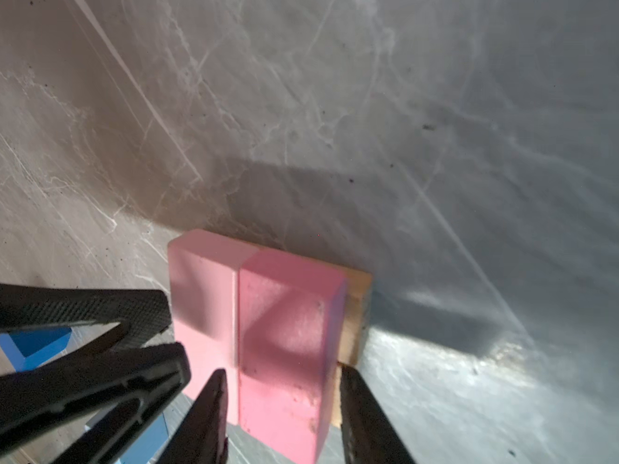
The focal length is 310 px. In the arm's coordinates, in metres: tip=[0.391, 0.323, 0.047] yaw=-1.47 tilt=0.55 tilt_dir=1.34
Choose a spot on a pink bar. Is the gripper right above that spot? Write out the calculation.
Pink bar: pixel (290, 289)
Where the gripper would land: (282, 385)
Gap right in the picture ≈ 0.002 m
Gap up in the picture ≈ 0.031 m
Picture right, in the arm's axes = (cos(yaw), sin(yaw)) = (cos(-1.47), sin(-1.47)) = (0.101, -0.995)
Picture up, in the arm's axes = (-sin(yaw), cos(yaw)) = (0.995, 0.101)
Move = gap right · picture right + gap up · picture up = 0.002 · (0.101, -0.995) + 0.031 · (0.995, 0.101) = (0.031, 0.001) m
Goal = tip + move = (0.391, 0.323) + (0.031, 0.001) = (0.422, 0.324) m
Length of the move = √(0.031² + 0.001²) = 0.031 m
Lined up (within 0.02 m)? 0.031 ≥ 0.02, so no
